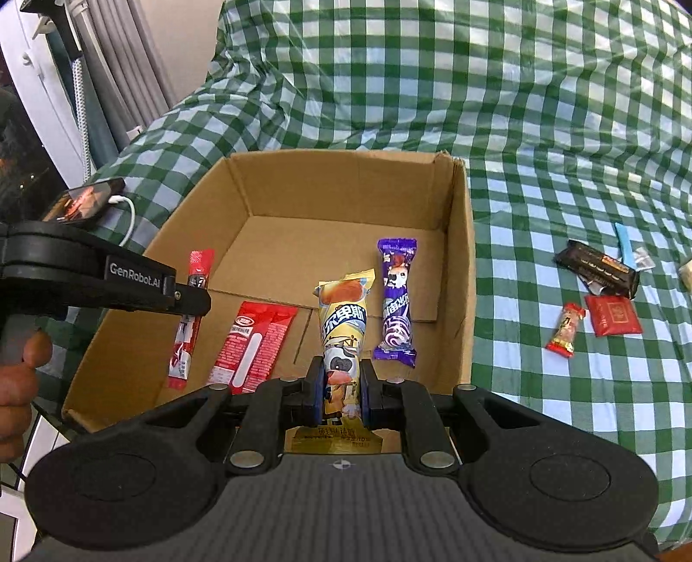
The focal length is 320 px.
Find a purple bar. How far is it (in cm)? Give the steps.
Location: (396, 298)
Edges: (394, 360), (399, 237)
Size in pixels = sqrt((399 - 394)^2 + (360 - 237)^2) = 123 px
Real size: about 11.9 cm
Depth = focal length * real size / size in pixels = 320 * 11.9 / 123 = 31.0 cm
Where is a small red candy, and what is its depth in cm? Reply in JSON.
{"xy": [567, 331], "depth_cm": 28.6}
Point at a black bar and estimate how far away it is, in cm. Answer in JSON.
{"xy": [599, 268], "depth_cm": 30.7}
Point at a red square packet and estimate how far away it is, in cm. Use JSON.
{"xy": [614, 316], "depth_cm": 28.3}
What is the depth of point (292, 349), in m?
0.308
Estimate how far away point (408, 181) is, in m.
0.333
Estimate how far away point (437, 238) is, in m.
0.367
